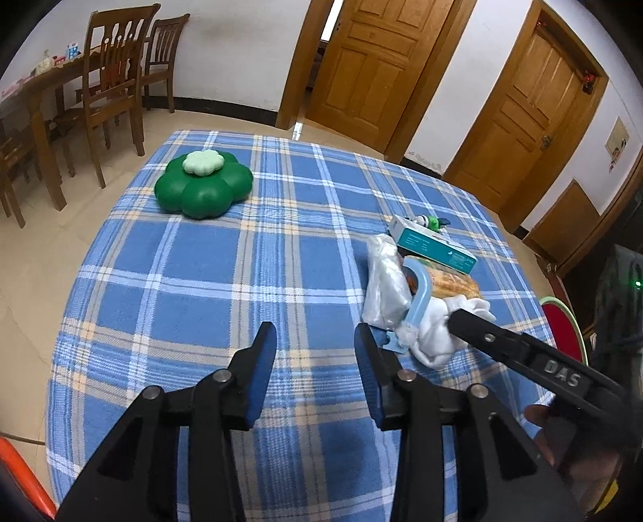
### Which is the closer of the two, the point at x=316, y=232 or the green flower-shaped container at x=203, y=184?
It looks like the green flower-shaped container at x=203, y=184 is nearer.

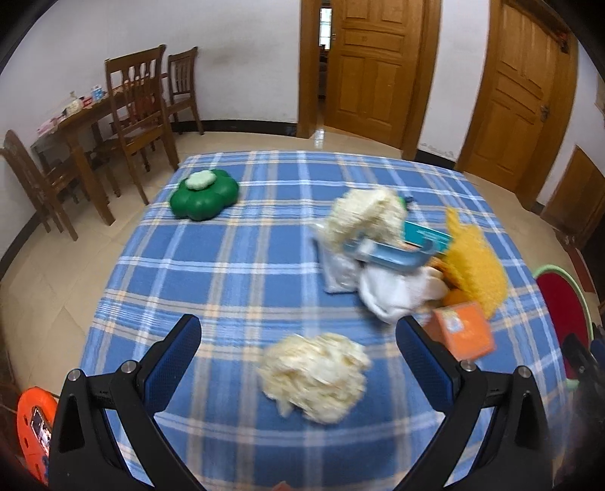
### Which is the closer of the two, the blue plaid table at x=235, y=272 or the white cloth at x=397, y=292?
It looks like the white cloth is nearer.

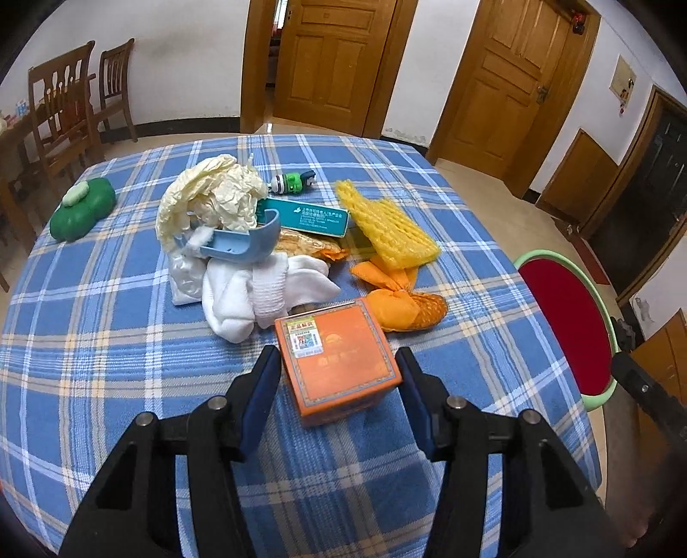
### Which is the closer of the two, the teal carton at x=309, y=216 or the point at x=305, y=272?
It looks like the point at x=305, y=272 is nearer.

